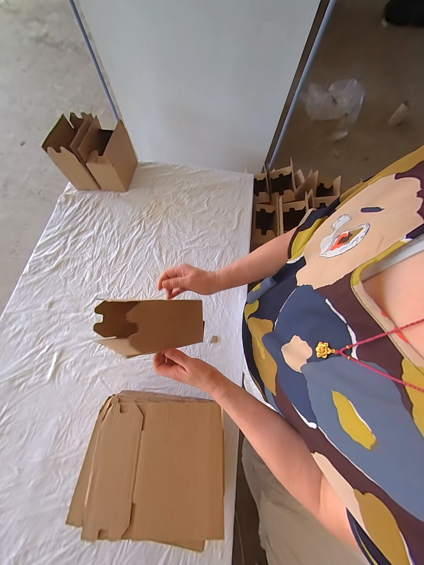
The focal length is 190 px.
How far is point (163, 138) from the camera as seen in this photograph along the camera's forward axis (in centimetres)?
106.5

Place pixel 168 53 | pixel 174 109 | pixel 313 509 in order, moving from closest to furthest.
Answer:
pixel 313 509, pixel 168 53, pixel 174 109

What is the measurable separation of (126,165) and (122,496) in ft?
3.50

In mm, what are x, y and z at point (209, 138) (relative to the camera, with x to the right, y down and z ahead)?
(-11, -796, 1032)

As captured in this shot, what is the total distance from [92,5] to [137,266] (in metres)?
0.86

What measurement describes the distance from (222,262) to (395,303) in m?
0.62

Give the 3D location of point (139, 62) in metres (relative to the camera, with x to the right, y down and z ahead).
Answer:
(-0.282, -0.848, 0.722)

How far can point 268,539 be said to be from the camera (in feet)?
2.27

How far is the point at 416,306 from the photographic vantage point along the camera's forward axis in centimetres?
13.9

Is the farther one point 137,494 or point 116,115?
point 116,115

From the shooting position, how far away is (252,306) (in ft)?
1.38

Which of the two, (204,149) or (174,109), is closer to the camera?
(174,109)

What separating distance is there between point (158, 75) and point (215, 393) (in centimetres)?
112.5

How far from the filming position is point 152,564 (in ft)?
1.48

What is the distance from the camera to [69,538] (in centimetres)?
46.9

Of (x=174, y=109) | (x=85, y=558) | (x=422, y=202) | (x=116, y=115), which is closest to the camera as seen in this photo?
(x=422, y=202)

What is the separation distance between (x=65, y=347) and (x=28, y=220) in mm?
1740

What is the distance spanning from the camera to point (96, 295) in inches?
26.99

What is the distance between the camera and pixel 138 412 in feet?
1.51

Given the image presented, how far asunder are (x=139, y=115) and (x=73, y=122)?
1.158 ft

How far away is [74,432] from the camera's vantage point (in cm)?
54.1

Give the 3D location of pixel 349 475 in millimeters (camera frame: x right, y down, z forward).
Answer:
(143, 201, 195)

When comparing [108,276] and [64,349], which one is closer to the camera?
[64,349]
